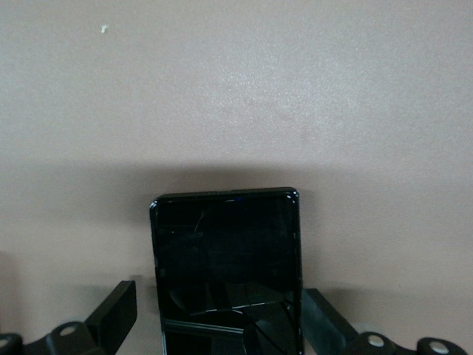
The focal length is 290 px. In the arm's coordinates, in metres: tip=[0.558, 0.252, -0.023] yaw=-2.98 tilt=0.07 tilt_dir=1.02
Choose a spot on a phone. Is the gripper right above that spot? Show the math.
Phone: at (227, 247)
Going straight down, the gripper lands at: (220, 289)
Offset right in the picture ≈ 0.007 m
Offset up in the picture ≈ 0.036 m
Picture right, in the arm's axes = (cos(yaw), sin(yaw)) = (cos(-2.98), sin(-2.98)) = (-0.987, -0.161)
Picture up, in the arm's axes = (-sin(yaw), cos(yaw)) = (0.161, -0.987)
Move = offset right * picture right + offset up * picture up = 0.007 * (-0.987, -0.161) + 0.036 * (0.161, -0.987) = (-0.001, -0.037) m
Target = tip + move = (0.558, 0.252) + (-0.001, -0.037) = (0.557, 0.215) m
Distance to move = sqrt((-0.001)^2 + (-0.037)^2) = 0.037 m
Lined up (within 0.02 m)? 0.037 >= 0.02, so no
